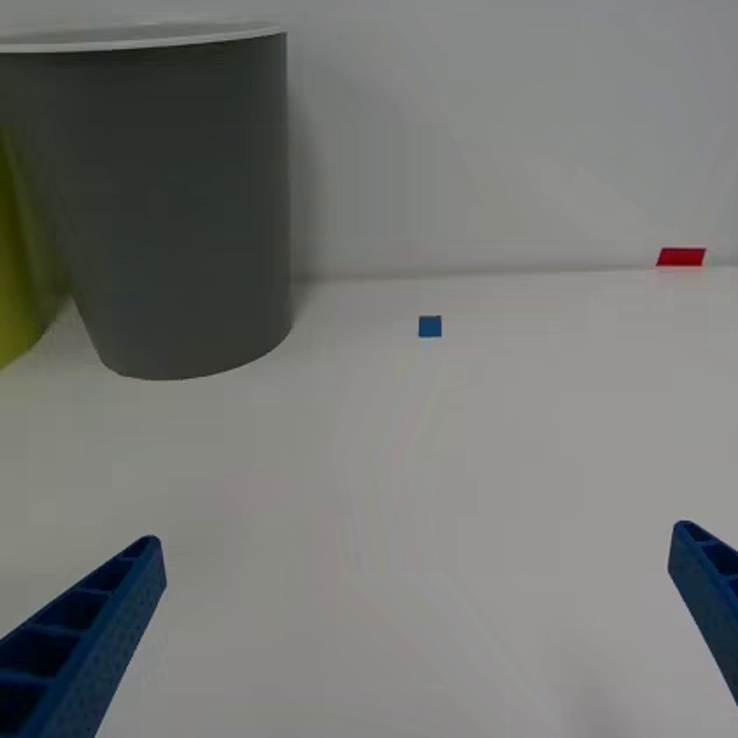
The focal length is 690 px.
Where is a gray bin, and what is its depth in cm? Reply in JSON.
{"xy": [165, 186], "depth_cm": 42.9}
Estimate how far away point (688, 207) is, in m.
0.653
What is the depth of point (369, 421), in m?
0.459
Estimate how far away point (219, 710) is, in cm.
27.8
